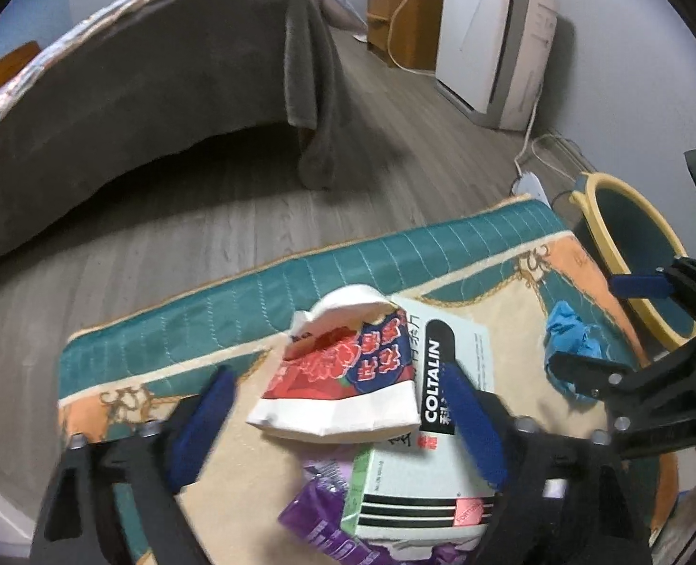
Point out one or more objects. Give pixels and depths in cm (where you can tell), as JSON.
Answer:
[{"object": "pale green COLTALIN box", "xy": [434, 450], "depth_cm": 11.3}, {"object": "white appliance", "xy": [496, 41]}, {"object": "yellow-rimmed teal bin", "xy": [633, 241]}, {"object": "purple wrapper", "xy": [339, 531], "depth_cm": 10.1}, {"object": "grey cover", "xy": [149, 94], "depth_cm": 38.1}, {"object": "crumpled blue glove", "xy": [569, 341], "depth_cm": 14.9}]

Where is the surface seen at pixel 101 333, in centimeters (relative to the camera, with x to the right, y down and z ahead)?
(-20.1, 4.1, 17.3)

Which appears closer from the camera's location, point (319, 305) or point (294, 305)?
point (319, 305)

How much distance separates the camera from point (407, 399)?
99mm

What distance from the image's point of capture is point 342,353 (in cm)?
13.3

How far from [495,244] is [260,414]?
8.17 inches

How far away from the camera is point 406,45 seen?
1.053 m

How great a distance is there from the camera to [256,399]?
161mm

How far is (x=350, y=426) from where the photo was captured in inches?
4.17

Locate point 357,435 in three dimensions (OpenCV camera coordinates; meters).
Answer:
(0.004, 0.062, 0.107)

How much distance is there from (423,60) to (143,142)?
1325 mm

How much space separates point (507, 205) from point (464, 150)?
58.4 centimetres

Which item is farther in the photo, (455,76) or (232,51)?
(455,76)

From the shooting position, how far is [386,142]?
2.377ft

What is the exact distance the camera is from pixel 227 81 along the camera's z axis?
0.411 meters

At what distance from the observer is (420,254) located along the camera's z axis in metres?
0.207

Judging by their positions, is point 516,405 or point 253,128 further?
point 253,128

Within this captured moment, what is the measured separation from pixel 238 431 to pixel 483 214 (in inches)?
10.12
